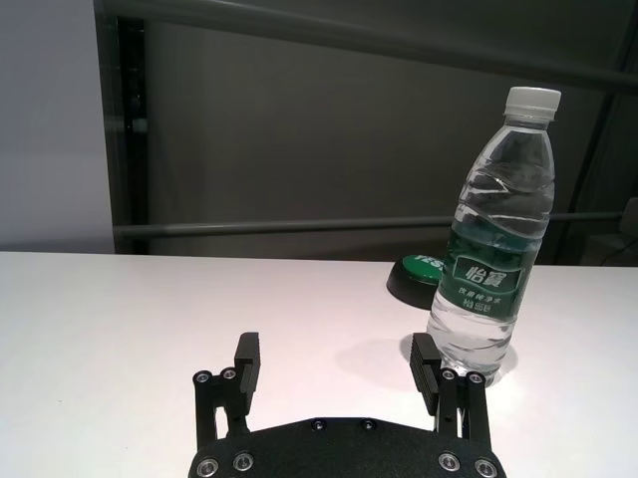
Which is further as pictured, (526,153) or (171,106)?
(171,106)

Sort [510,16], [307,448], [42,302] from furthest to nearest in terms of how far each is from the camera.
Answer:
[510,16], [42,302], [307,448]

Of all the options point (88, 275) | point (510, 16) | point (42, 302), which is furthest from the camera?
point (510, 16)

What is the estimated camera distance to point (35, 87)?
0.412m

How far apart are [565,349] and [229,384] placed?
36.8 centimetres

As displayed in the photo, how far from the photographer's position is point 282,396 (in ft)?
0.927

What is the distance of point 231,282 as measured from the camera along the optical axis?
1.434ft

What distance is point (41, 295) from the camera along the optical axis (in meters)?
0.372

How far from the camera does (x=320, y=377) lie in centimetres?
30.5

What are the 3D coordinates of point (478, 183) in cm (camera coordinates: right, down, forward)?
(11.4, -3.8, 27.3)

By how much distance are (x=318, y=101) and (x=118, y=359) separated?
73.8 centimetres

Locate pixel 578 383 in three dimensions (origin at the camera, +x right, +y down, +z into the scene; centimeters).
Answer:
(22.4, 12.4, 32.9)

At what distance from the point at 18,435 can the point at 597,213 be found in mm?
1324

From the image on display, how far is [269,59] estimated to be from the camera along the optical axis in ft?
2.710

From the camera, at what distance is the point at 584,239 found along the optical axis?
3.602 feet

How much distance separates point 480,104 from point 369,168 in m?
0.360

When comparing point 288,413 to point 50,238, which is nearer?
point 288,413

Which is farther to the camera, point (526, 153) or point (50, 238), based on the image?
point (50, 238)

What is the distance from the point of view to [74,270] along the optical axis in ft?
1.392

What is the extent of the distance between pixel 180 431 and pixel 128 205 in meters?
0.727

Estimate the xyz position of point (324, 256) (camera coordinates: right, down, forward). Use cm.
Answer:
(2.4, 4.9, 106.7)

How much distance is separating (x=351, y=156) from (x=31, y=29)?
690mm

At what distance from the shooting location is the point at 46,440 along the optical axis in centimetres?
23.0
